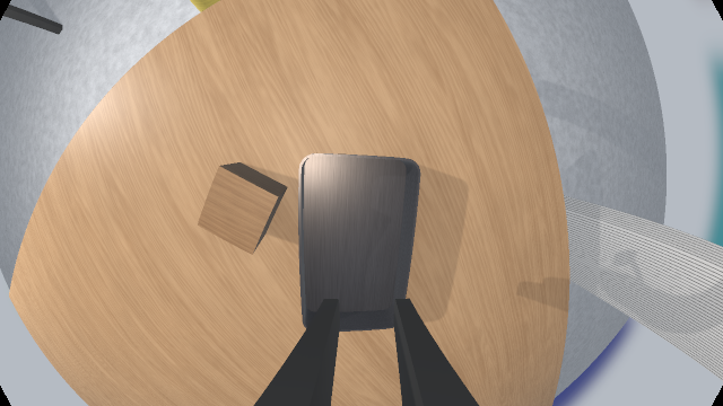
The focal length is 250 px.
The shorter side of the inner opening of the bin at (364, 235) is 7 cm.
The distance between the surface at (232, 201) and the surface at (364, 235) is 10 cm.
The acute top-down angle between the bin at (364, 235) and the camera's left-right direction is 87°.
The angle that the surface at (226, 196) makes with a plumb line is 90°.
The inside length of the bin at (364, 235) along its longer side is 12 cm.
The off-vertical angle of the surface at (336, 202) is 90°.
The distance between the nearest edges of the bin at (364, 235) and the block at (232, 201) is 1 cm.
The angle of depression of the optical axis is 75°.
